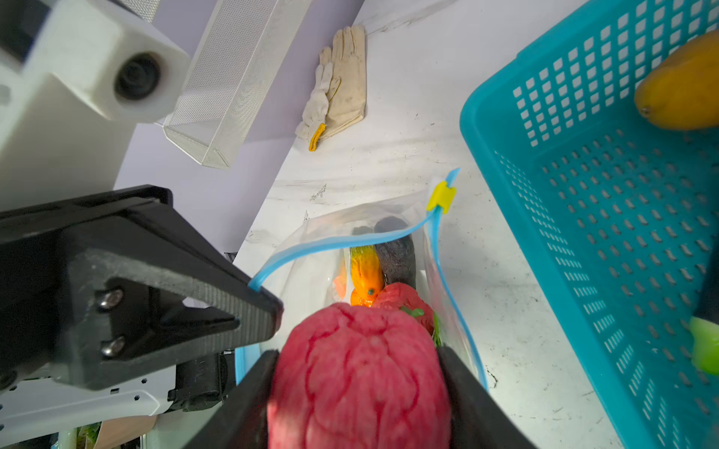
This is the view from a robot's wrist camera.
Q1. Using depth, how far is pixel column 231, row 174 from pixel column 129, row 293? A rough figure will do.
A1. 22 inches

Q2. Quick one: depth of pixel column 275, row 356? A rough figure will do.
A2. 4 inches

Q3. Give the 3D distance separating pixel column 275, row 356 and pixel column 550, row 182. A rough figure will do.
A3. 12 inches

Q4. How far away from the viewer does pixel column 110, row 30 sit? A rough figure will do.
A4. 3 inches

